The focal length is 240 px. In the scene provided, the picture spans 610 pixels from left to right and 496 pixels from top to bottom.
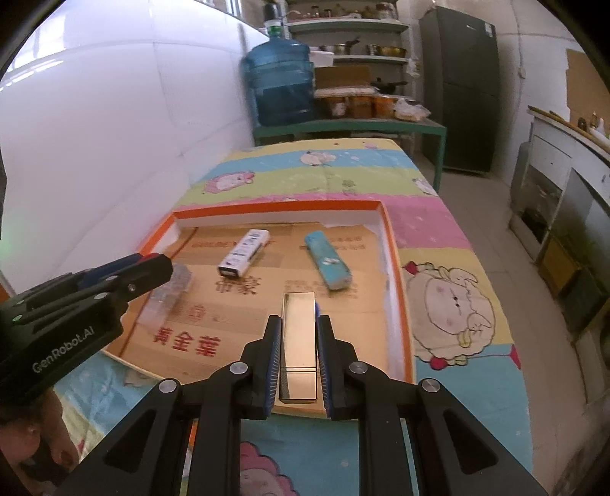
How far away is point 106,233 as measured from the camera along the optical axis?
0.275 metres

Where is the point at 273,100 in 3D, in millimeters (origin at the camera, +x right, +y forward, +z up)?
(-113, 815, 669)

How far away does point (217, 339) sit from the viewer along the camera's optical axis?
0.187 m

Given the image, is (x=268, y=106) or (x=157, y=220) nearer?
(x=157, y=220)

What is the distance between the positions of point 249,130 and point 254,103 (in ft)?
0.514

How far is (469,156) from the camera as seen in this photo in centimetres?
147.5

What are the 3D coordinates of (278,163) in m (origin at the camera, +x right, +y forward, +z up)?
(-0.050, 0.502, 0.223)

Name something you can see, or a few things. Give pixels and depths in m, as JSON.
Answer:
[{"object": "shiny gold rectangular metal box", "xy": [298, 336], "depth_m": 0.115}]

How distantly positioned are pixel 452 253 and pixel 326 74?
969 mm

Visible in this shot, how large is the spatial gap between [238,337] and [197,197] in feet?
1.123

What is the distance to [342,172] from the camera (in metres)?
0.417

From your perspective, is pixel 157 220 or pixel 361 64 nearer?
pixel 157 220

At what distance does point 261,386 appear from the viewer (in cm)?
7.2

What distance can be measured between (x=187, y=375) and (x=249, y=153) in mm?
608

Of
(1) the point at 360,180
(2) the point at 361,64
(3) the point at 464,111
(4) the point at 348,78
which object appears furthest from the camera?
(2) the point at 361,64

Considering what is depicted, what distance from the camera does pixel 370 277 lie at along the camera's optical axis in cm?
21.5

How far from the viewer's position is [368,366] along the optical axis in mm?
79

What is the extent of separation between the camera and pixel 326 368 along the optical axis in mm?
81
